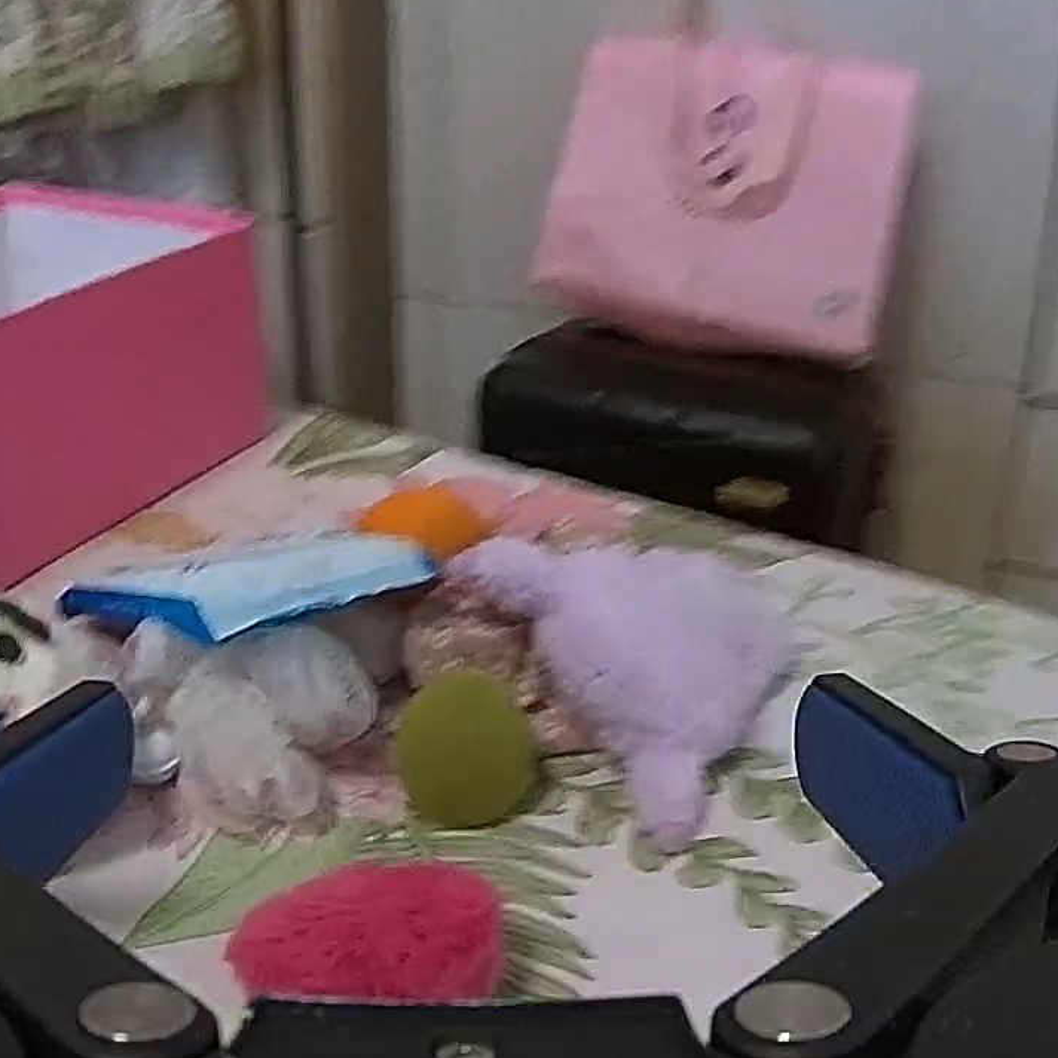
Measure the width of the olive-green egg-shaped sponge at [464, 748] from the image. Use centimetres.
roughly 4.0 cm

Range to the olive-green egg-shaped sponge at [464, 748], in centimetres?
roughly 30.3 cm

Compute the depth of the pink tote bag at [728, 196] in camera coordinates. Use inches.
roughly 36.5 in

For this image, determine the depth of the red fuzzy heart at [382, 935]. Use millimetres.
roughly 229 mm

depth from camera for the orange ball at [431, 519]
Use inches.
roughly 14.5 in

